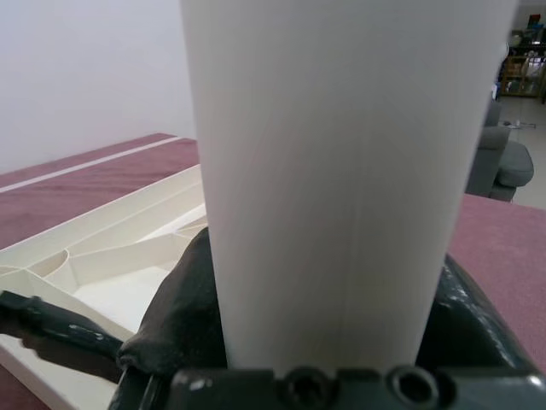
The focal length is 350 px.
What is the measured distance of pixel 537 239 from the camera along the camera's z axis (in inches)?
16.21

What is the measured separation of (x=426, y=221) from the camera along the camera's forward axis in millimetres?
62

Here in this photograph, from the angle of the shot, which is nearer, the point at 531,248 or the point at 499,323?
the point at 499,323

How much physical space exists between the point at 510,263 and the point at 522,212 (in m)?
0.17

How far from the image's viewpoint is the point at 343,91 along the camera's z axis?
0.05 m

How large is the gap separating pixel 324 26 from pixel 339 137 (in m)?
0.02

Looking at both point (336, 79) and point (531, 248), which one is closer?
point (336, 79)

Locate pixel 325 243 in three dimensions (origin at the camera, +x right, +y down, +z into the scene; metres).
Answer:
(0.009, 0.008, 0.063)

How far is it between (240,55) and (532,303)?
0.37m

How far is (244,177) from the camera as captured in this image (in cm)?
6.1

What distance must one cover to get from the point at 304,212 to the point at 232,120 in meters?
0.02

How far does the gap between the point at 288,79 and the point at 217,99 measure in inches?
0.53

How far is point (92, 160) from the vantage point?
2.205ft

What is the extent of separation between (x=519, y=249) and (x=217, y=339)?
43.7 cm

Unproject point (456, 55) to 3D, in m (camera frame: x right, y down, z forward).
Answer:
(0.027, -0.021, 0.050)

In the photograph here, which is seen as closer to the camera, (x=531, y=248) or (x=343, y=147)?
(x=343, y=147)

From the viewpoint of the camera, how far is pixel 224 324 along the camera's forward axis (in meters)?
0.06

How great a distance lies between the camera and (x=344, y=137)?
5.4 cm

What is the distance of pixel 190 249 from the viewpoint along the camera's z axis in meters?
0.08

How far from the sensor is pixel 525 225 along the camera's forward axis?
1.459ft

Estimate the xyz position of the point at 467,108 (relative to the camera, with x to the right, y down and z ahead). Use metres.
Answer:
(0.031, -0.015, 0.055)
